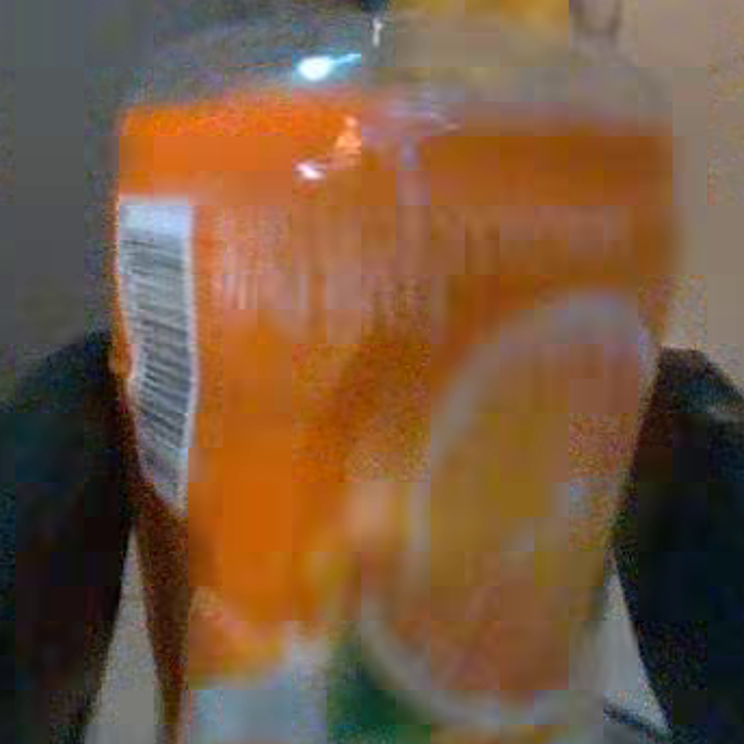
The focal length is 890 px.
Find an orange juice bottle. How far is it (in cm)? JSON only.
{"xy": [394, 243], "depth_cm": 6.4}
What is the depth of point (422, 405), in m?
0.067
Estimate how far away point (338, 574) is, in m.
0.070
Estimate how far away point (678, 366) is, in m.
0.082
